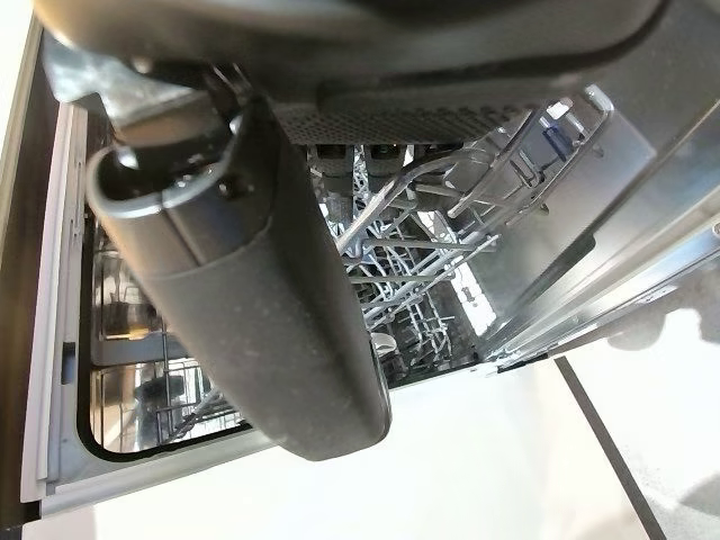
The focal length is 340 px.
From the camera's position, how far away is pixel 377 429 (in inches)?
3.48

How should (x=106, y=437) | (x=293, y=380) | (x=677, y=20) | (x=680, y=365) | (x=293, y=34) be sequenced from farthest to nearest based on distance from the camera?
(x=680, y=365)
(x=106, y=437)
(x=677, y=20)
(x=293, y=380)
(x=293, y=34)

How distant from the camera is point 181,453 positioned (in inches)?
11.29

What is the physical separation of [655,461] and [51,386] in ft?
2.991

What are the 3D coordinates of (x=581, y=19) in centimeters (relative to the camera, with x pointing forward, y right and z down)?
(4.4, 2.9, -3.4)

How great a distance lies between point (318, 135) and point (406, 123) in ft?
0.061

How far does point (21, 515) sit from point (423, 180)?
0.336m

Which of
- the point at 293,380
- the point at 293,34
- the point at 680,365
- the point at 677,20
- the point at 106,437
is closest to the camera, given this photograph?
the point at 293,34

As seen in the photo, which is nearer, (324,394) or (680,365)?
(324,394)

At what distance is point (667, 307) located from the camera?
0.625m

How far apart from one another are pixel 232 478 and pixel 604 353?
2.448 ft

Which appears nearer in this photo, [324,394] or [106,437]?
[324,394]

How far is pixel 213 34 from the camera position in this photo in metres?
0.041

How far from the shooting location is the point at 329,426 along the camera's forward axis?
0.257 ft

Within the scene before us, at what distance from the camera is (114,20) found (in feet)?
0.134

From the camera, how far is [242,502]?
253 mm

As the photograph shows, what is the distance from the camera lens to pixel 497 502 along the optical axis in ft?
1.348

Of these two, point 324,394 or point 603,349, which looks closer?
point 324,394

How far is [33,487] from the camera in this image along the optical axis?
0.232 m

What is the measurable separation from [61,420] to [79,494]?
0.056m

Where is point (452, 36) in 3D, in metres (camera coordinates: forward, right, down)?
(0.043, 0.012, -0.031)

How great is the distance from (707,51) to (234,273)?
249 mm

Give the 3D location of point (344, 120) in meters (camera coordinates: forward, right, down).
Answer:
(0.064, -0.003, -0.030)
